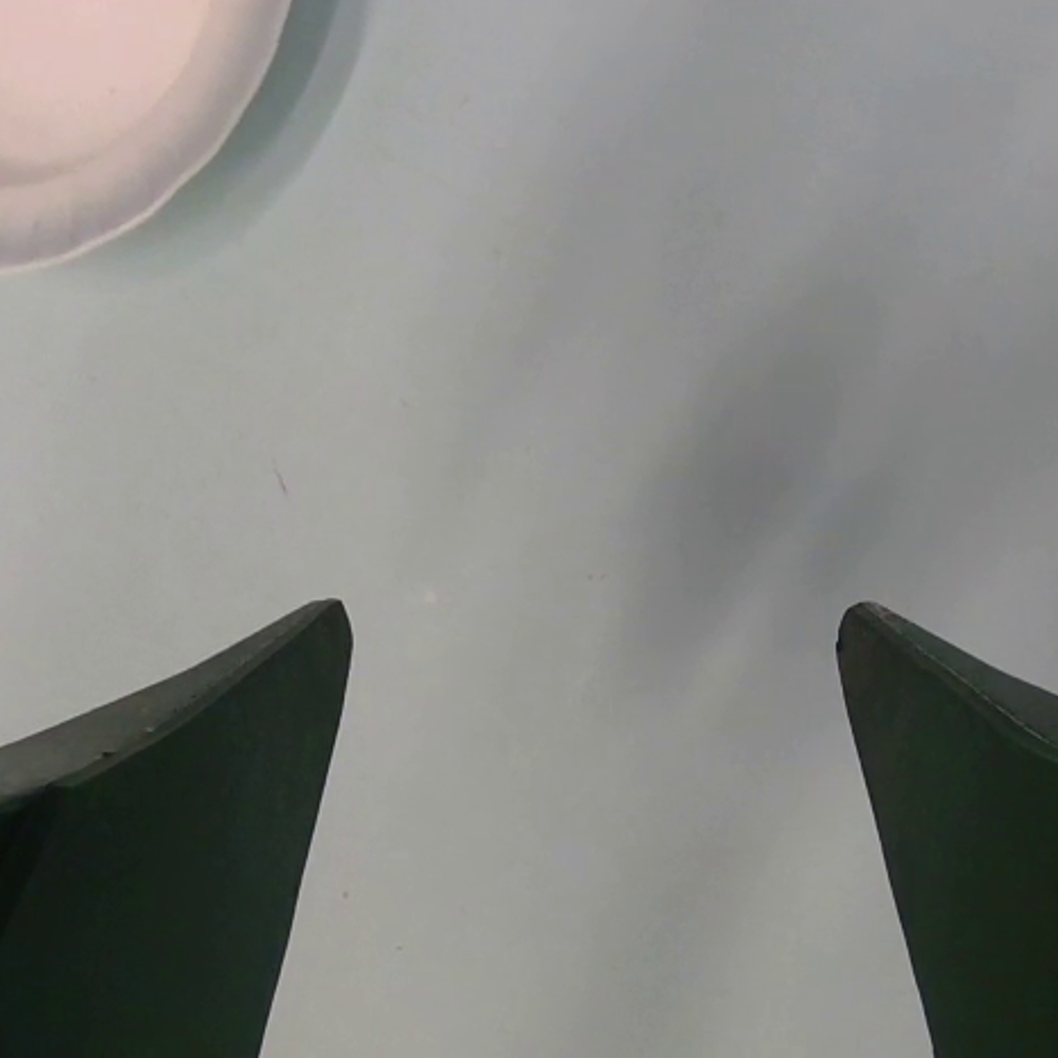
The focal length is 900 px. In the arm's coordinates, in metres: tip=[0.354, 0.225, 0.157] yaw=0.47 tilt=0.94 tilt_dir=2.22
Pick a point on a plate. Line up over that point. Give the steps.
Plate: pixel (41, 105)
Where the gripper would land: (695, 572)
Offset right in the picture ≈ -0.248 m
Offset up in the picture ≈ 0.180 m
Picture right, in the arm's axes = (cos(yaw), sin(yaw)) = (cos(0.47), sin(0.47)) = (0.892, 0.453)
Picture up, in the arm's axes = (-sin(yaw), cos(yaw)) = (-0.453, 0.892)
Move = offset right · picture right + offset up · picture up = -0.248 · (0.892, 0.453) + 0.180 · (-0.453, 0.892) = (-0.303, 0.048) m
Goal = tip + move = (0.354, 0.225) + (-0.303, 0.048) = (0.051, 0.273) m
Length of the move = √((-0.303)² + 0.048²) = 0.307 m
Already lined up (within 0.02 m)? 0.307 ≥ 0.02, so no
